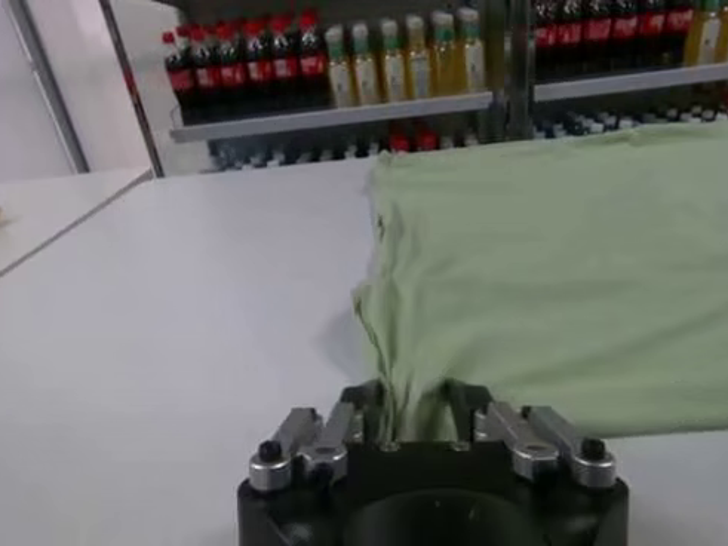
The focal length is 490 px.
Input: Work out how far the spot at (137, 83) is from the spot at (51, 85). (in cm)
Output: 96.0 cm
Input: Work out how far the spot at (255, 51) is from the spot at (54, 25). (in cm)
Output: 128.6 cm
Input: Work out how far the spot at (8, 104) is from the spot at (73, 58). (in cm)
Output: 30.6 cm
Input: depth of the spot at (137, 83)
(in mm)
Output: 1268 mm
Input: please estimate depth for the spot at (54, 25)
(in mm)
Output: 1912 mm
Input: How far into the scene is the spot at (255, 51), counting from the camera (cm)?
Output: 113.5 cm
